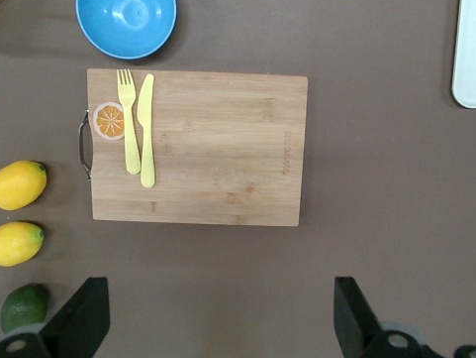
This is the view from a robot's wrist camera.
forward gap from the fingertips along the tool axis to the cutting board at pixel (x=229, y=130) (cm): 43
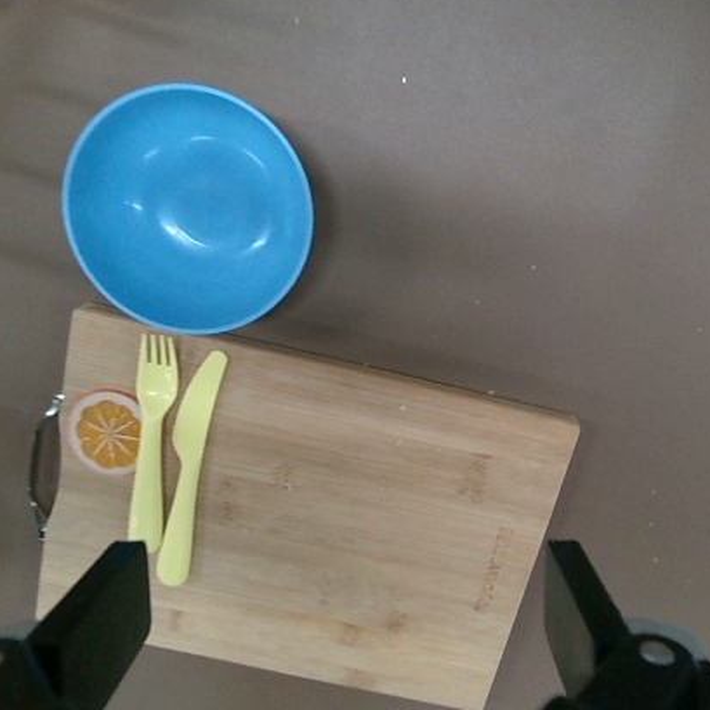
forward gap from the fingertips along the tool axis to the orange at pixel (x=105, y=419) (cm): 26
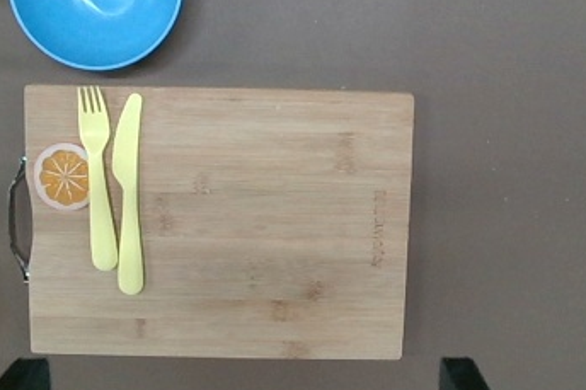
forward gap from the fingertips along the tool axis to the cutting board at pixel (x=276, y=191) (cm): 40
